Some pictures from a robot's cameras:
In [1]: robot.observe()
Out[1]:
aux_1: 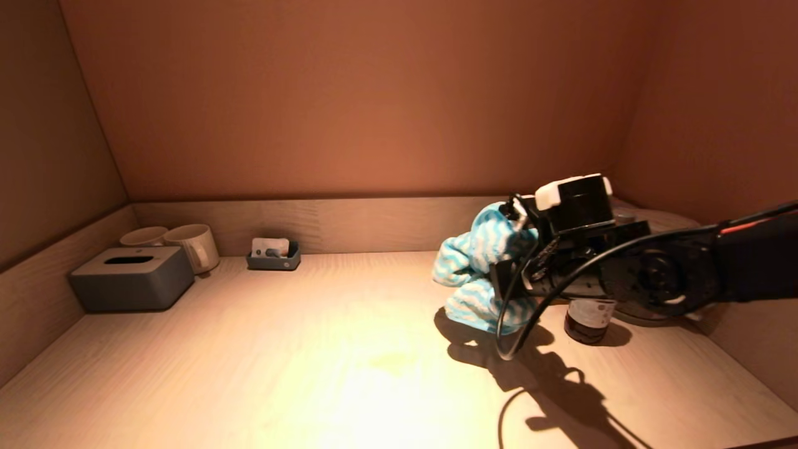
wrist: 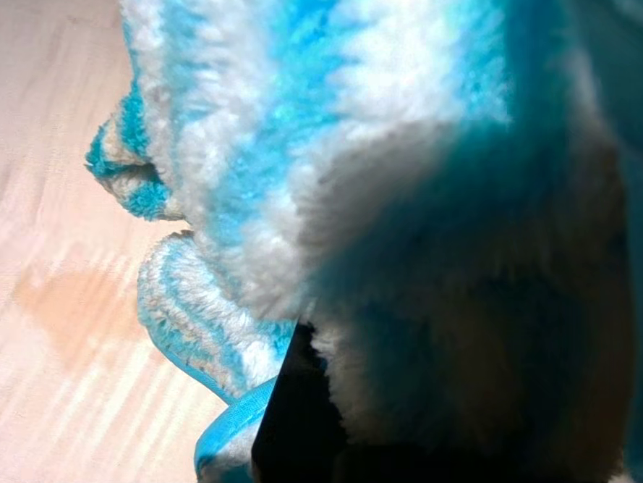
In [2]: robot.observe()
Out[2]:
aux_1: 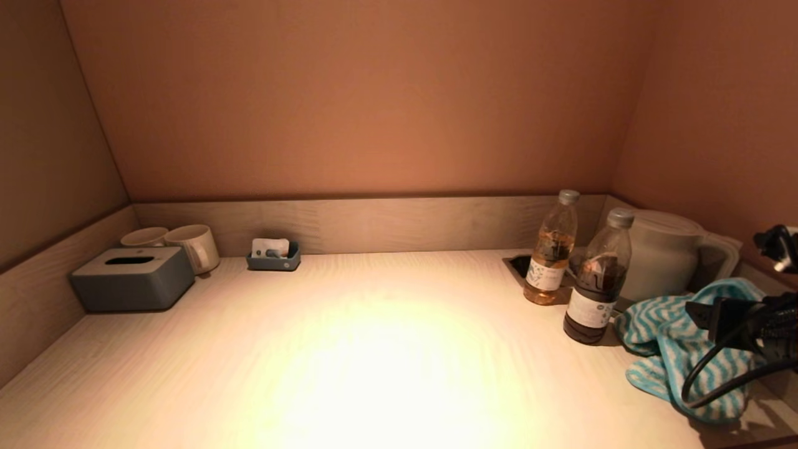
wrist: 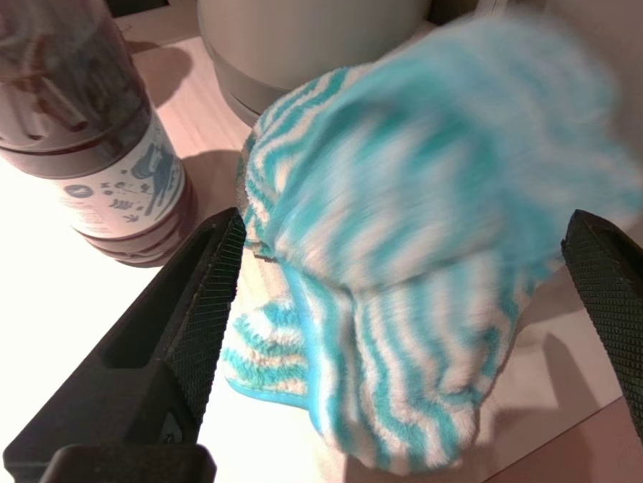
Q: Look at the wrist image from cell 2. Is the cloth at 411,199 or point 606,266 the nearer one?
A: point 606,266
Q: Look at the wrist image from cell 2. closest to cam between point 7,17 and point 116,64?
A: point 7,17
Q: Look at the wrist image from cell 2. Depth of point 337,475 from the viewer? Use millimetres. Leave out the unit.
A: 233
